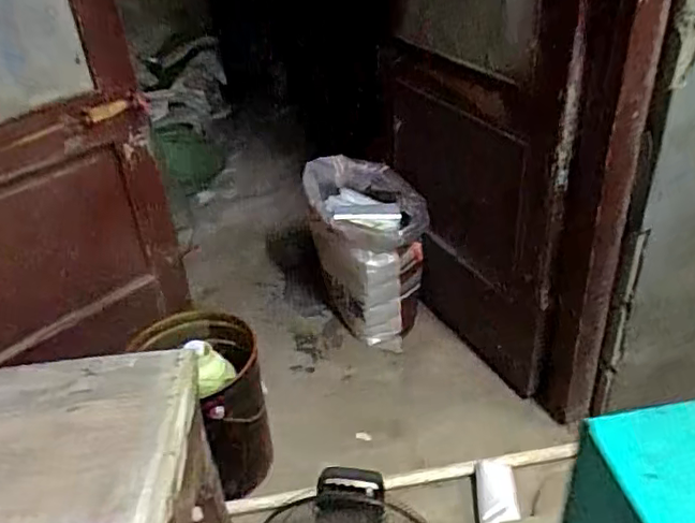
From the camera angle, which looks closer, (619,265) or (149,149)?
(619,265)

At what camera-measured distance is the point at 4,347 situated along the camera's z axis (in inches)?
55.15

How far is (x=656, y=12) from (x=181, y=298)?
1.376 m

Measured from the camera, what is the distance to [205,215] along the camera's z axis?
7.674ft

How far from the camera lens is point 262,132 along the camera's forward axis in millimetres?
2771

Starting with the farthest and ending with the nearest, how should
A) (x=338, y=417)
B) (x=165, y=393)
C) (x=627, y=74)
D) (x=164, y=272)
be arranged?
(x=164, y=272) > (x=338, y=417) > (x=627, y=74) > (x=165, y=393)

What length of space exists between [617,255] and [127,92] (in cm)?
115.2

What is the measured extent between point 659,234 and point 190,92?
2.039 meters

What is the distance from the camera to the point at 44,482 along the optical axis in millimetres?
872

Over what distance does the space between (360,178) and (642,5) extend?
932mm

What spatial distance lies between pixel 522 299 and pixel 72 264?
1.072 meters

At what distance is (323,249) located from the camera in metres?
1.782

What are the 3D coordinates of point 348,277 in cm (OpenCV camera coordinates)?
(0.2, 4.4, 171.9)

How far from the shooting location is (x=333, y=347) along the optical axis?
1.739 metres

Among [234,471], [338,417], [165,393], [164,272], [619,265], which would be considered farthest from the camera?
[164,272]

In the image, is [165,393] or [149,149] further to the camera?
[149,149]

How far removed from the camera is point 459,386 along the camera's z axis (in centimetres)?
174.2

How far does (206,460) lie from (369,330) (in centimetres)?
71.3

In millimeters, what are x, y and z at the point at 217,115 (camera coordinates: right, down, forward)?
(-570, -639, 2743)

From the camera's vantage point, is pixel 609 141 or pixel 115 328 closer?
pixel 609 141

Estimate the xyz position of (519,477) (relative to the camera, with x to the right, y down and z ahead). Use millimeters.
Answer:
(377, 471, 1368)

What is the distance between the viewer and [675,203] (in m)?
1.166

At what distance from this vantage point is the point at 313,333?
183.8 cm
